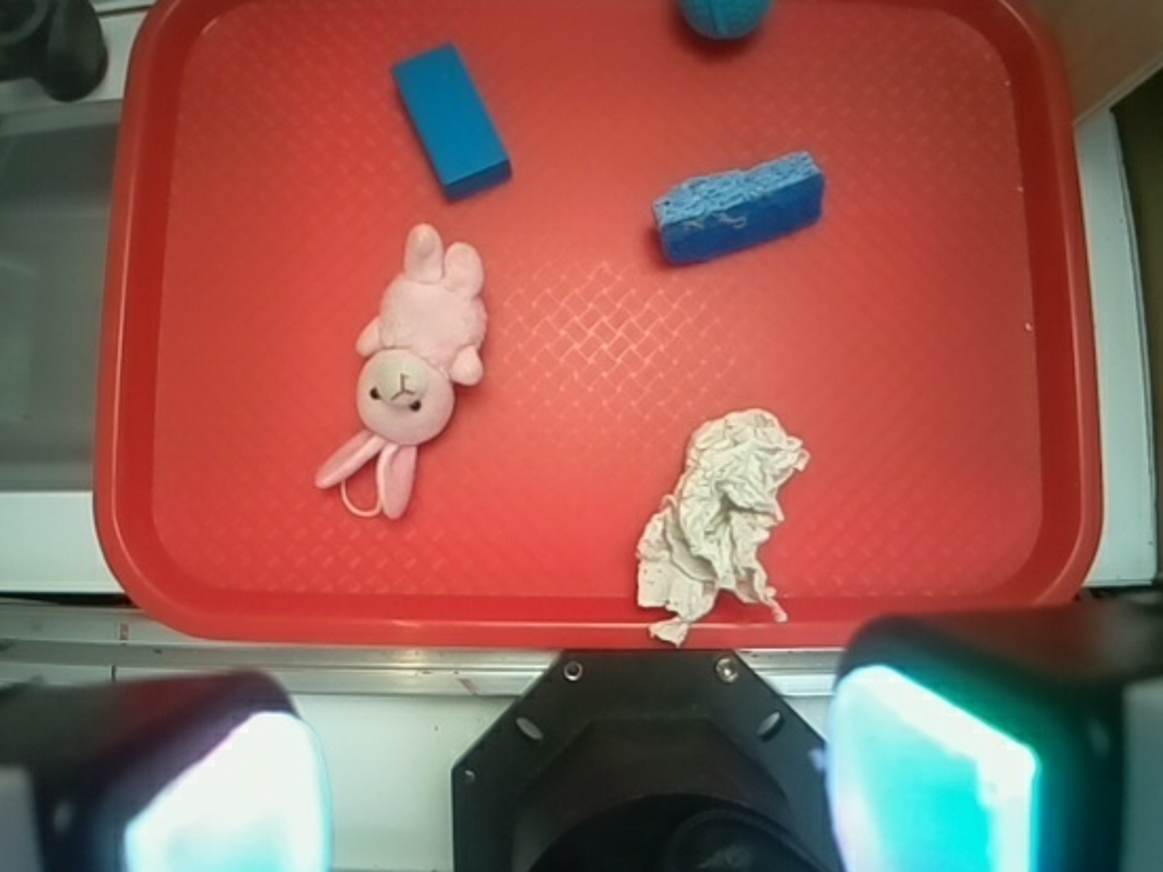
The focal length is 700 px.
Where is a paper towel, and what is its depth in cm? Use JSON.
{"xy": [723, 514], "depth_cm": 26.4}
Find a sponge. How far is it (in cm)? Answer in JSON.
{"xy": [740, 209], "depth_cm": 27.4}
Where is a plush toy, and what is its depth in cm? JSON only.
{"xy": [414, 369], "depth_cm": 25.8}
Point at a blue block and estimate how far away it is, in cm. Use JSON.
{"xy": [454, 119], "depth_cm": 28.1}
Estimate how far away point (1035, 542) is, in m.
0.29
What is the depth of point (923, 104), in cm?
30.0
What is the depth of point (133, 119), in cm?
28.3
